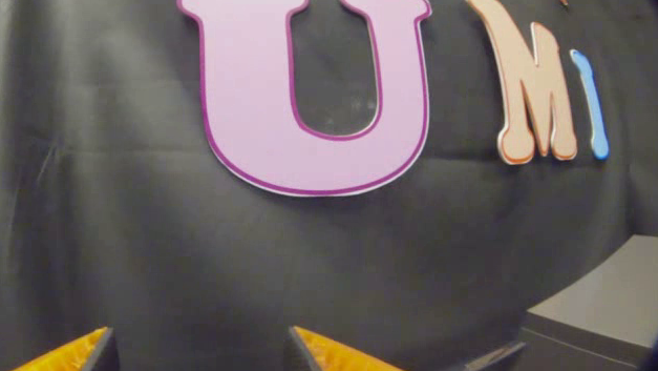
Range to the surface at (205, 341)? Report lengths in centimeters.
About 32.6 centimeters
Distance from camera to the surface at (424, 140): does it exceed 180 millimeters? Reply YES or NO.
YES
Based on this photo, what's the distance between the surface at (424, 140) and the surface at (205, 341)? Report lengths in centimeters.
About 36.1 centimeters
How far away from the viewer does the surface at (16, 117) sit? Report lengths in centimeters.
About 23.9 centimeters
